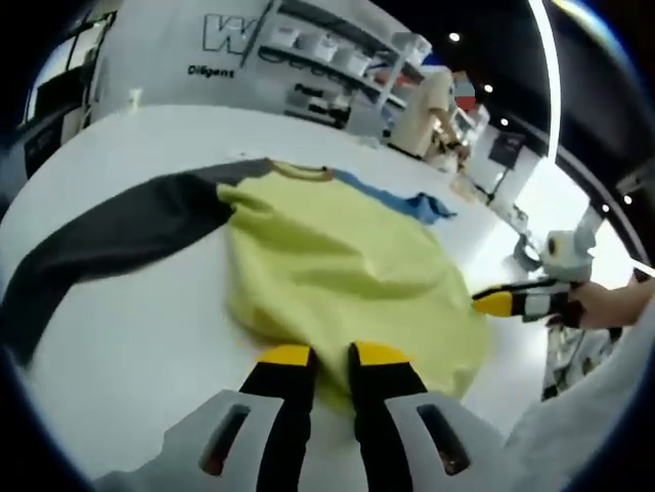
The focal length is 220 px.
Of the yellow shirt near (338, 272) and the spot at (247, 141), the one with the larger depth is the spot at (247, 141).
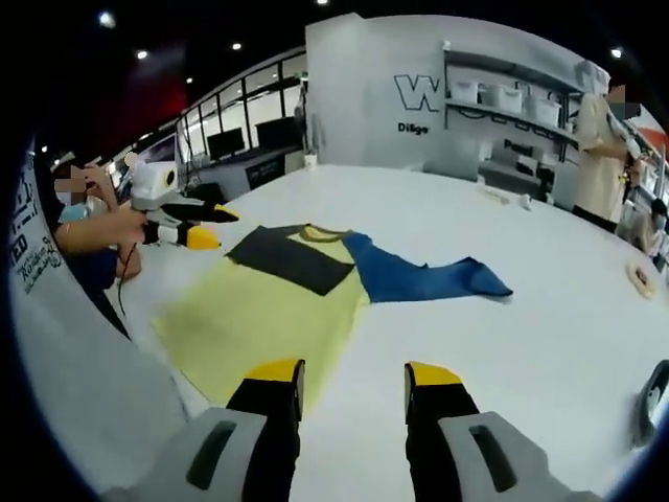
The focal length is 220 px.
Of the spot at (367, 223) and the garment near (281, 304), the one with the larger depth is the spot at (367, 223).
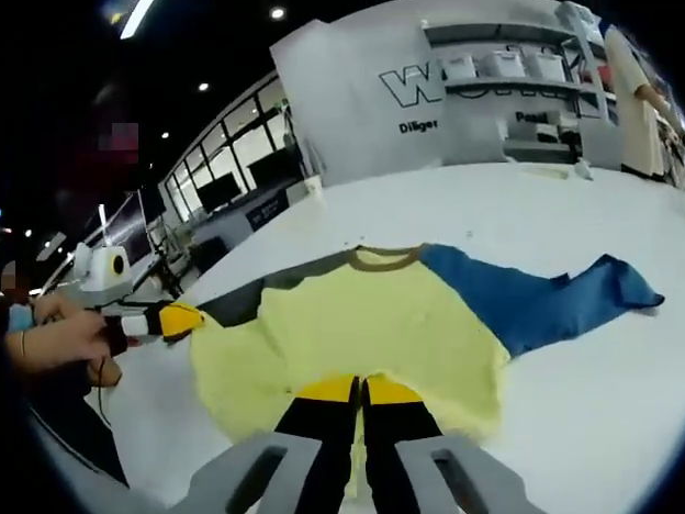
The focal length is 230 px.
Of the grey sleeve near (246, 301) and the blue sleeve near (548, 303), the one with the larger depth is the grey sleeve.
